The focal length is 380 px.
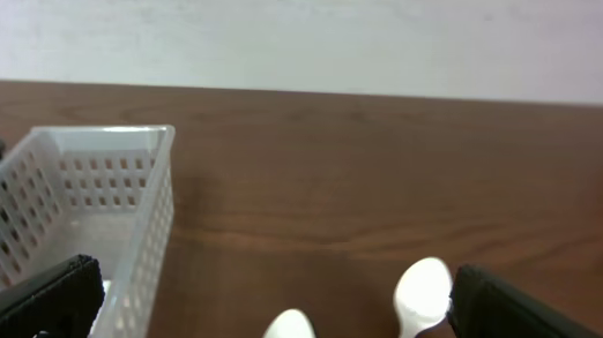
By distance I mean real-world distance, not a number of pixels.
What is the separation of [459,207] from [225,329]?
0.262 meters

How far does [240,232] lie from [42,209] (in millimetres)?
179

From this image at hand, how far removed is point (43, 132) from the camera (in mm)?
303

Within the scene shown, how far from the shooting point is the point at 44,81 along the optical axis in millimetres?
594

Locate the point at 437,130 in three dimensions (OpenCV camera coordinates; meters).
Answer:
(0.187, -0.053, 0.531)

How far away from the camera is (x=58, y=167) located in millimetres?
321

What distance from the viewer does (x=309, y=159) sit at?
45.2 cm

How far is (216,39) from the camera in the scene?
559mm

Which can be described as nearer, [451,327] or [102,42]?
[451,327]

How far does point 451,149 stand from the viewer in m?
0.491

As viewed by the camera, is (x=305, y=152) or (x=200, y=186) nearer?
(x=200, y=186)

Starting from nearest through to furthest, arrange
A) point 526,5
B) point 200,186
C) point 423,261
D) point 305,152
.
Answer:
point 423,261 < point 200,186 < point 305,152 < point 526,5

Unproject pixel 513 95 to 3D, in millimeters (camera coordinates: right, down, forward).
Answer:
(342, -120, 626)

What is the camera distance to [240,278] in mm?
305

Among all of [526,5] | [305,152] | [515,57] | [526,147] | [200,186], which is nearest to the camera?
[200,186]

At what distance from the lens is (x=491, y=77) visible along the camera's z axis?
60.8 centimetres

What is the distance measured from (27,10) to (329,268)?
0.581 metres

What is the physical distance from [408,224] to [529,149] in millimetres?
245

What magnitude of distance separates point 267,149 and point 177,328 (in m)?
0.248

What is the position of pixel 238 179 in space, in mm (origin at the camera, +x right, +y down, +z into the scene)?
(-70, 11, 413)

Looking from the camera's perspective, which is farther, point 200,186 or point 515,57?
point 515,57

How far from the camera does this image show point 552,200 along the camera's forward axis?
1.368ft

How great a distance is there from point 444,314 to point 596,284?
0.144m
